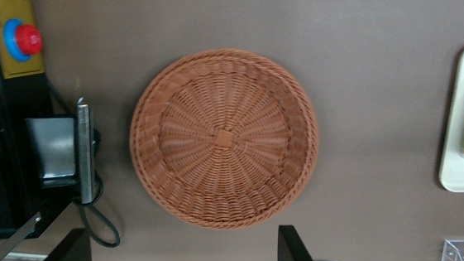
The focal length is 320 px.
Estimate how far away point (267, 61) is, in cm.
46.9
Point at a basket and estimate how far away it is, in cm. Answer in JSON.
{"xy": [223, 137], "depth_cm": 53.6}
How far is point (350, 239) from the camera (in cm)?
60.9
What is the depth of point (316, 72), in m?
0.530
